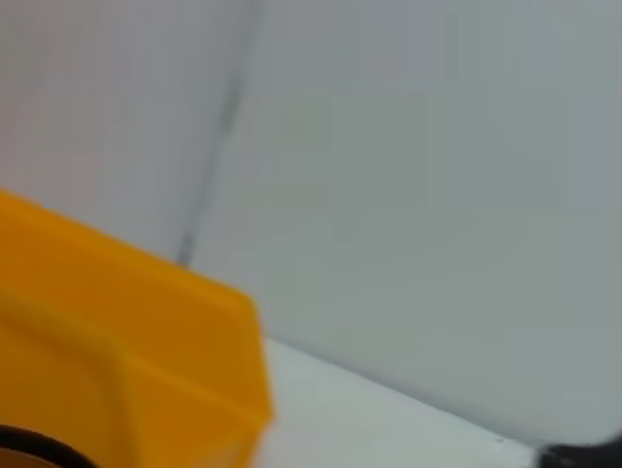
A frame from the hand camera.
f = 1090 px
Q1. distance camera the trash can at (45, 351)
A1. 50.4 centimetres

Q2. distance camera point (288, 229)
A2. 92.9 centimetres

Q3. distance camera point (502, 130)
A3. 86.5 centimetres

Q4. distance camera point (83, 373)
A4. 49.7 centimetres

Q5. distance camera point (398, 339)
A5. 90.7 centimetres

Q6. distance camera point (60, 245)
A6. 64.1 centimetres

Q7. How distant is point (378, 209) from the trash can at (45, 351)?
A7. 44.3 centimetres

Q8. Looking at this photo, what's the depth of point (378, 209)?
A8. 90.3 centimetres

